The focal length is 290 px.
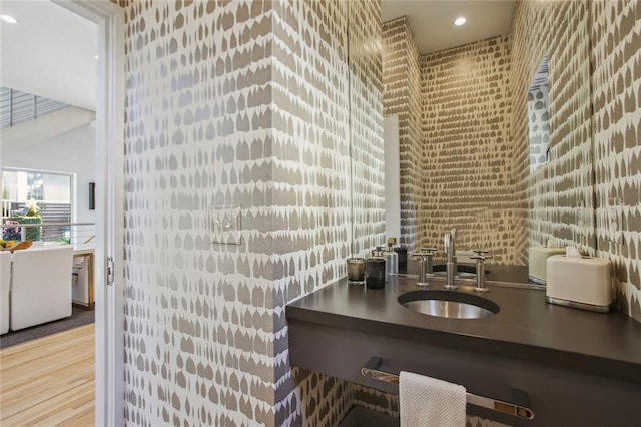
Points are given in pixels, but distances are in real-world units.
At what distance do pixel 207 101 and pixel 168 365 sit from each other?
1077 mm

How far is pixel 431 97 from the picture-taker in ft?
4.94

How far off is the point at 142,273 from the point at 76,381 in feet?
5.41

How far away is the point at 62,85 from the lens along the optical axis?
4516 millimetres

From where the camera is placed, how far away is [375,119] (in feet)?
5.32

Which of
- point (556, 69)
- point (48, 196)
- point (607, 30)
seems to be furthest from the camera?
point (48, 196)

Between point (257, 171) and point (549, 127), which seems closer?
point (257, 171)

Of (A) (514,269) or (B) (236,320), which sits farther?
(A) (514,269)

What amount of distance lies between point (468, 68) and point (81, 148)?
7.67 meters

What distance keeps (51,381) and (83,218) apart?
17.7 feet

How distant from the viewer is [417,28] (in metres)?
1.54

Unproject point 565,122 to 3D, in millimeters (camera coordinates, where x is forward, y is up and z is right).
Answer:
(1119, 348, 939)

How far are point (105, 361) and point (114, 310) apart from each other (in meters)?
0.23

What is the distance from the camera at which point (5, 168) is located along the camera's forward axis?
533 centimetres

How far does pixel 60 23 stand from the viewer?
2918 millimetres

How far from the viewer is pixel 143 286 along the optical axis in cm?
128

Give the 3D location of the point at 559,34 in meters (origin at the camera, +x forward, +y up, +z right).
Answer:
(1.13, 0.70, 0.93)

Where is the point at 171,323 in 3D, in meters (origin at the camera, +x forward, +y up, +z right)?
(1.20, -0.45, -0.61)

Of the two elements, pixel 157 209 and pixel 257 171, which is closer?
pixel 257 171

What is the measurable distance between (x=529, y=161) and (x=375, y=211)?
737mm

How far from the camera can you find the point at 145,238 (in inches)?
50.4

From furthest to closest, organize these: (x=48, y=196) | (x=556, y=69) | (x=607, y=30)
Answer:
(x=48, y=196) → (x=556, y=69) → (x=607, y=30)

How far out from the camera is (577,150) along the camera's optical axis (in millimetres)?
1074
